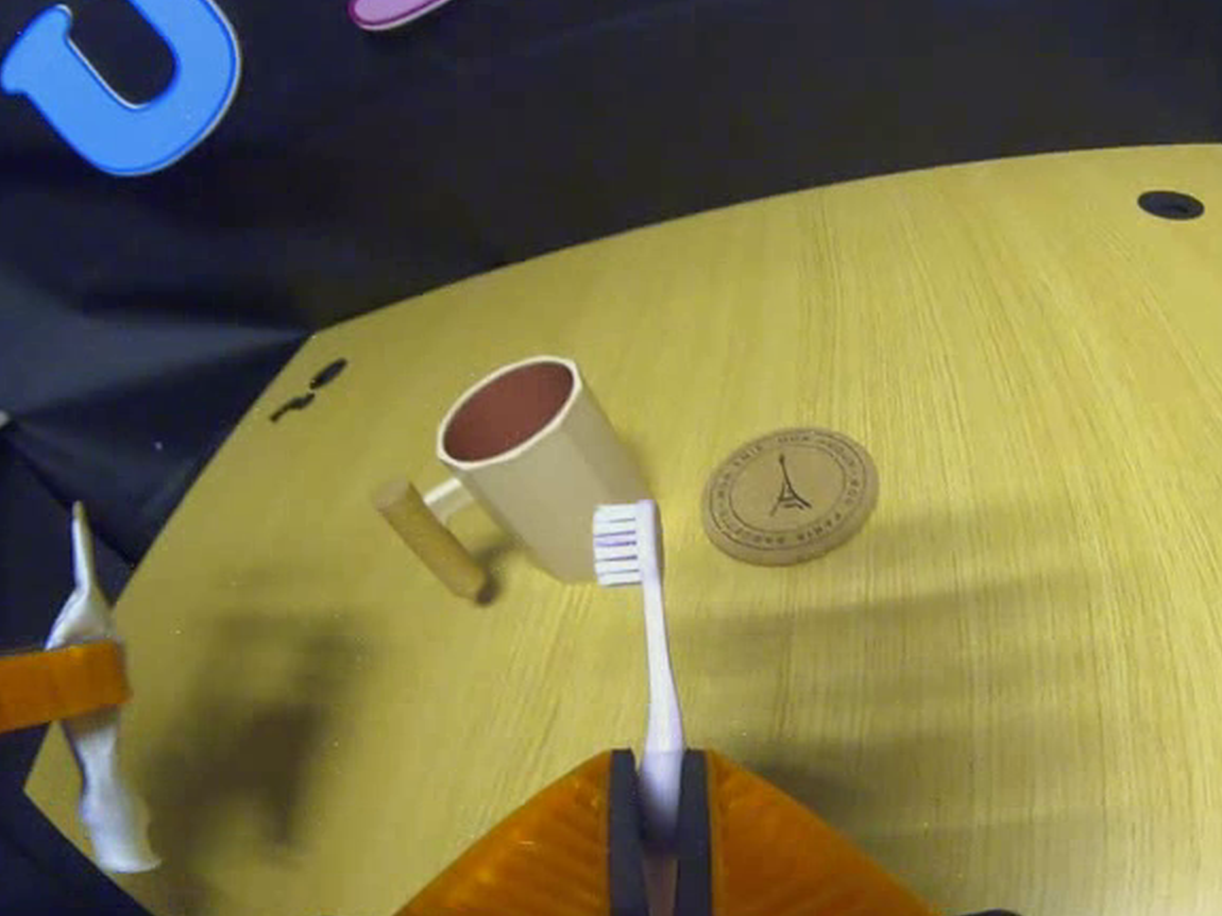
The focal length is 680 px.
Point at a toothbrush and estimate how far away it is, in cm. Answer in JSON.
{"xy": [621, 526], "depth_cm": 18.0}
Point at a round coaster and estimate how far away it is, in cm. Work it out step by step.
Location: (791, 487)
Edge pixels: (706, 496), (876, 496)
Span in the image = 876 - 706 = 170 px
Physical span ~ 8.4 cm
Distance from the camera = focal length * physical span / span in the image = 680 * 8.4 / 170 = 33.6 cm
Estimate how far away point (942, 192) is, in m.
0.488
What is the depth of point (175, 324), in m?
0.722
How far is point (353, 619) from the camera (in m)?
0.377
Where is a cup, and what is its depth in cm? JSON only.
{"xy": [536, 462], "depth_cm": 27.7}
